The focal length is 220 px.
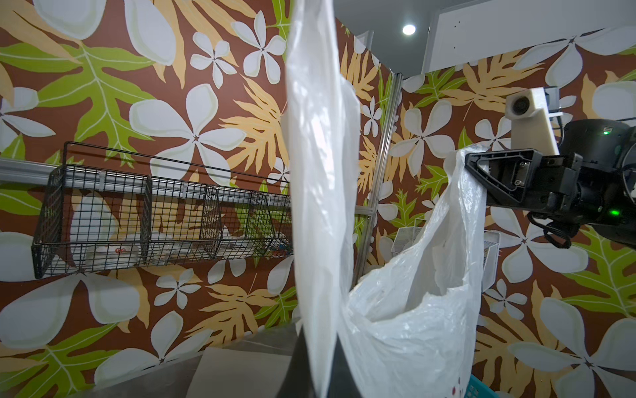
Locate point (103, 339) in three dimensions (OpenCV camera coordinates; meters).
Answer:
(-0.436, 0.273, 0.455)

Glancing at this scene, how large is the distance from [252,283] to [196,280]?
161 mm

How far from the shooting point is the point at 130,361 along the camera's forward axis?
0.49 meters

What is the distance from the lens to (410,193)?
0.89 metres

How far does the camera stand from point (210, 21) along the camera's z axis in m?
0.47

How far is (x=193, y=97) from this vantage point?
47.9 centimetres

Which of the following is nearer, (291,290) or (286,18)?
(286,18)

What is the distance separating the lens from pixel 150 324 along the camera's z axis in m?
0.51

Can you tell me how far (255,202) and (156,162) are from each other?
227 millimetres

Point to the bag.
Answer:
[405,328]

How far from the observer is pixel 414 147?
0.89 m

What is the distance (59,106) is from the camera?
360mm

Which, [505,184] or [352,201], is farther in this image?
[505,184]

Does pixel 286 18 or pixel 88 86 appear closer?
pixel 88 86

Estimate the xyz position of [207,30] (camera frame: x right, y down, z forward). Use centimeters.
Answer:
(-23.3, -33.1, 47.3)

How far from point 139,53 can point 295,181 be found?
0.53 metres

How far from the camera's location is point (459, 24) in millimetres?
901

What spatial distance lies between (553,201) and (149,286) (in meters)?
0.70
